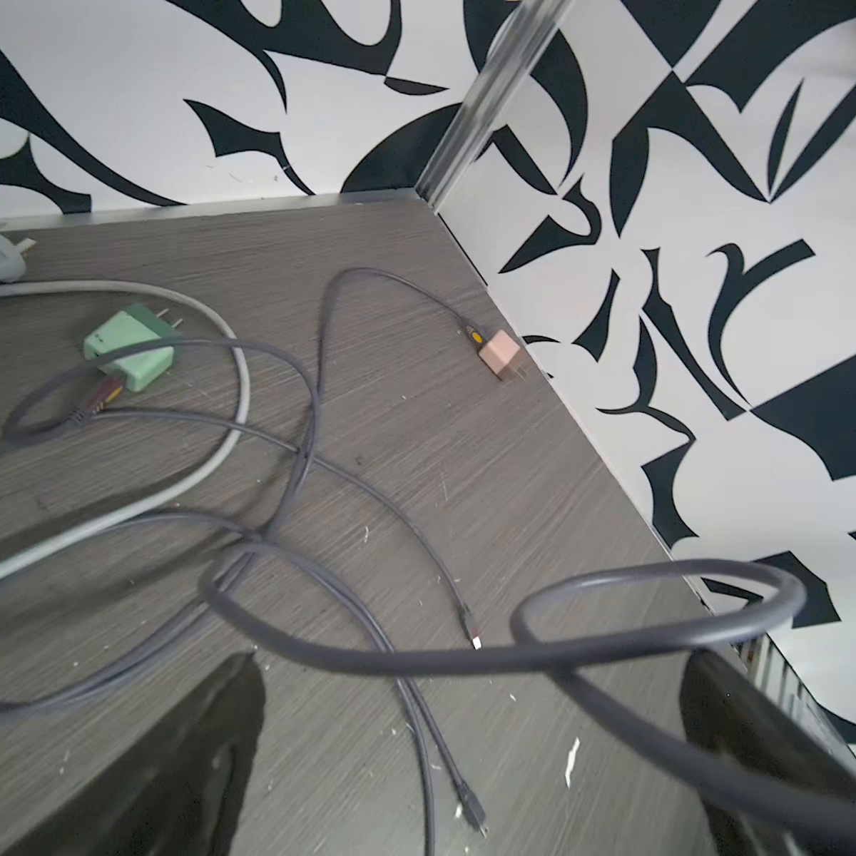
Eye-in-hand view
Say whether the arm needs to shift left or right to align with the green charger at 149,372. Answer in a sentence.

I'm going with left.

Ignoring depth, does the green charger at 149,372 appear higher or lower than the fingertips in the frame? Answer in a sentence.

In the frame, the green charger at 149,372 appears higher than the fingertips.

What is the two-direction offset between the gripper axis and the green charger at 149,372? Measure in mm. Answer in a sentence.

You'd move 220 millimeters to the left and 39 millimeters down.

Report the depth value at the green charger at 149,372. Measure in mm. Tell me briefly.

About 334 millimeters from the camera.

